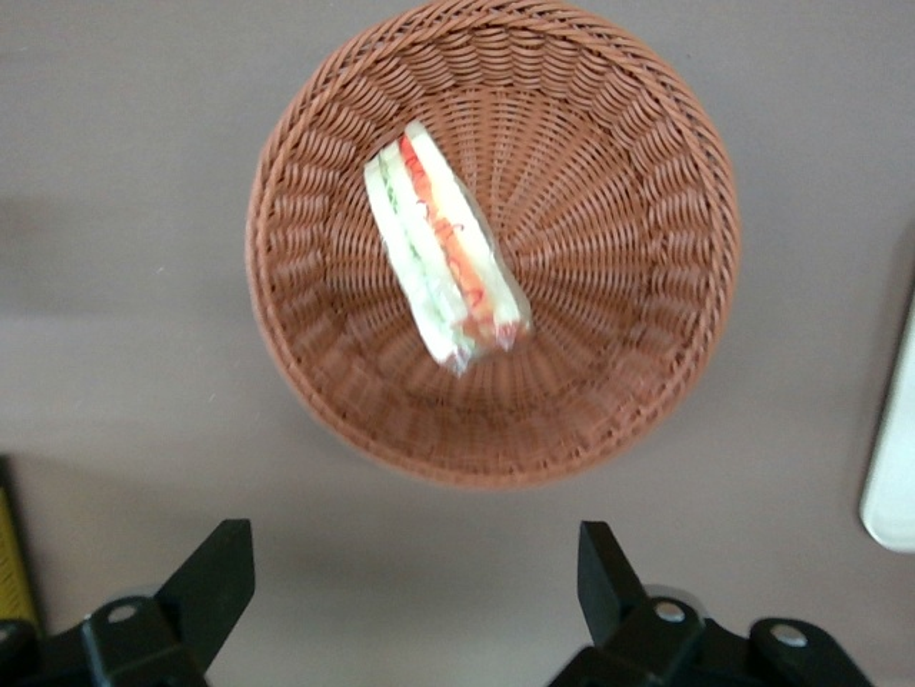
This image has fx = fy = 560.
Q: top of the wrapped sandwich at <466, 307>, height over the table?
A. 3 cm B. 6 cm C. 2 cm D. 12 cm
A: D
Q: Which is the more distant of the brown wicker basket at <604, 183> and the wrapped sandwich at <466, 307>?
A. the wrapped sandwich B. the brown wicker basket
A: B
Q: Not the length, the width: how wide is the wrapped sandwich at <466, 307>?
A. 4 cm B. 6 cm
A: B
